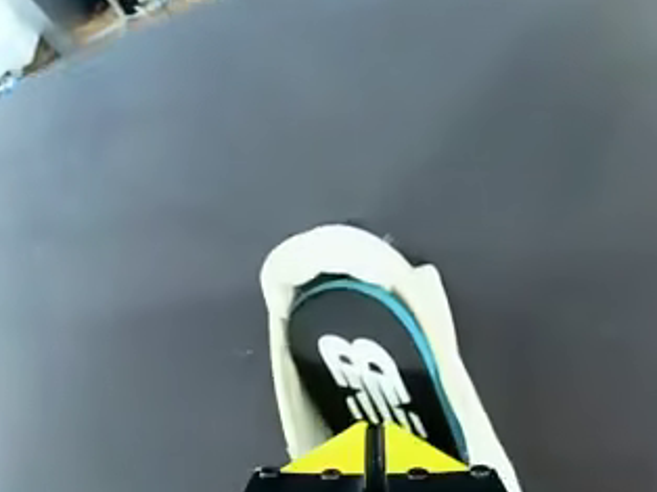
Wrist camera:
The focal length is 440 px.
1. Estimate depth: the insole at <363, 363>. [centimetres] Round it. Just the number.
18
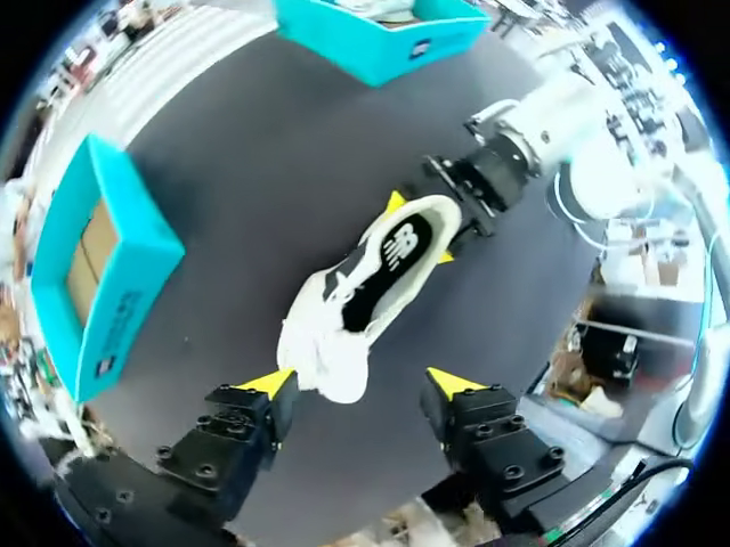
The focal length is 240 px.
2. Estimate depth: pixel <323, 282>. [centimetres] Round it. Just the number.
29
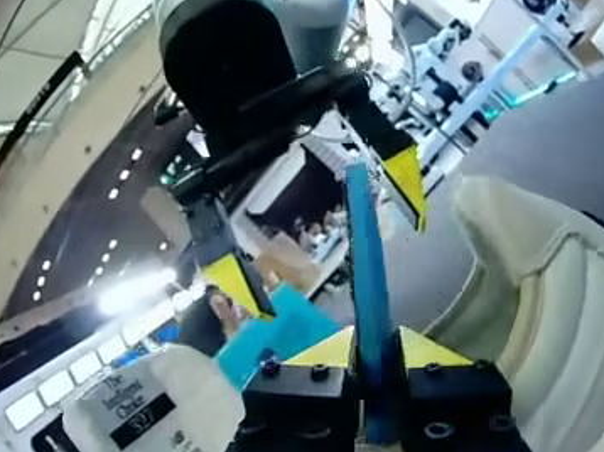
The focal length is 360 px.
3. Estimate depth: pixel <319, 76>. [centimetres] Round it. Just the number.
20
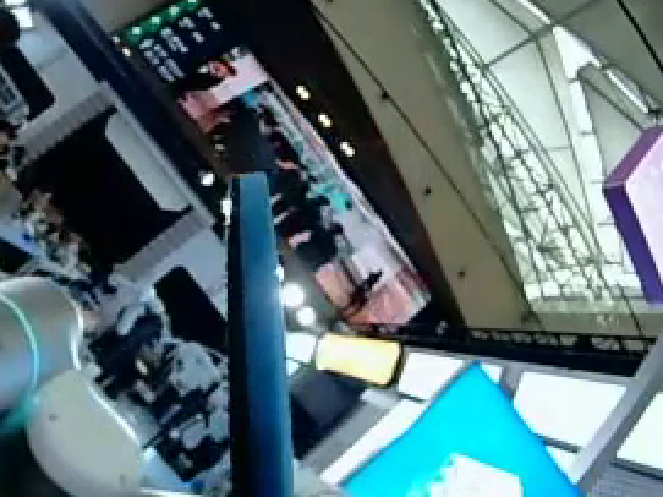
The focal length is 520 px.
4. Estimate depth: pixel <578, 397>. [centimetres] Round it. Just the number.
329
